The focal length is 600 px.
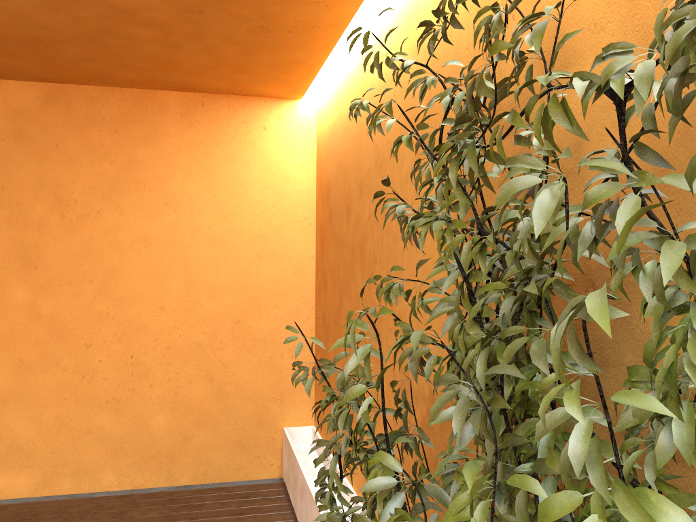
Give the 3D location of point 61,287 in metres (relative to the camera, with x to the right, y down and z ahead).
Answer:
(-2.09, 0.20, 4.39)

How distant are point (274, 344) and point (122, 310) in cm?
117

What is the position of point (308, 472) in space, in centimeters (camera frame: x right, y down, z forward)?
(-28, 148, 421)

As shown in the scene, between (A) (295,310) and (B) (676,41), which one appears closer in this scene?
(B) (676,41)

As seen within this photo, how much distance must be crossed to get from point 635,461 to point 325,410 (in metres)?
3.61

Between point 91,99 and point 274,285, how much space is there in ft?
6.32

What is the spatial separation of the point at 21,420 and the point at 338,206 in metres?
2.76

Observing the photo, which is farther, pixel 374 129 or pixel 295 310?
pixel 295 310

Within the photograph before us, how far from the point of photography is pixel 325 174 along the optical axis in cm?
442

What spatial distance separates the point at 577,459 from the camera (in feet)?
2.16

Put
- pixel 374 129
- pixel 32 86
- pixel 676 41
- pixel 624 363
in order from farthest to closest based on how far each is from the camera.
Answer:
pixel 32 86, pixel 374 129, pixel 624 363, pixel 676 41

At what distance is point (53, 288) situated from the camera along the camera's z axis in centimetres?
438

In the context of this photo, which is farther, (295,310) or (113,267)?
(295,310)

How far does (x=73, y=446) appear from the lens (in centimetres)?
443

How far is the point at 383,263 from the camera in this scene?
117 inches

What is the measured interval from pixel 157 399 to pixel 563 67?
3.96 metres

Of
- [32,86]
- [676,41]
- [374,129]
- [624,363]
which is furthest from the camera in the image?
[32,86]

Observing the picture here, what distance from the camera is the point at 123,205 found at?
14.7ft

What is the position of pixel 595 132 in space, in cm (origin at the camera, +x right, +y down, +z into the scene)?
(56, -29, 135)

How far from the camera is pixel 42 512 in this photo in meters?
4.10

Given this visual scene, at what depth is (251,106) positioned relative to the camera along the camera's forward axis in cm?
468

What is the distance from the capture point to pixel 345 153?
3796mm

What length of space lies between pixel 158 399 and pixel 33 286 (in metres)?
1.22
